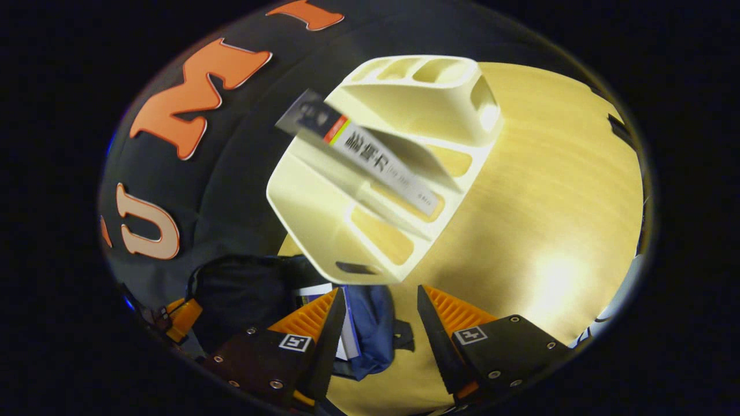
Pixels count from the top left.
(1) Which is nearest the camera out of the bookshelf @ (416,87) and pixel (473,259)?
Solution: The bookshelf @ (416,87) is closest.
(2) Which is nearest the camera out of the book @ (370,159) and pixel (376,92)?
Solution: The book @ (370,159) is closest.
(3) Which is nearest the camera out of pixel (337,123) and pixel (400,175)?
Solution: Pixel (337,123) is closest.
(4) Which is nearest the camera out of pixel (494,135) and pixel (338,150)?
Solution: Pixel (338,150) is closest.
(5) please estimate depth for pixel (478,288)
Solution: It's roughly 0.201 m from the lens.
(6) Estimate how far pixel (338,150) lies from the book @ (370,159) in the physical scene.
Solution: Approximately 0.030 m.
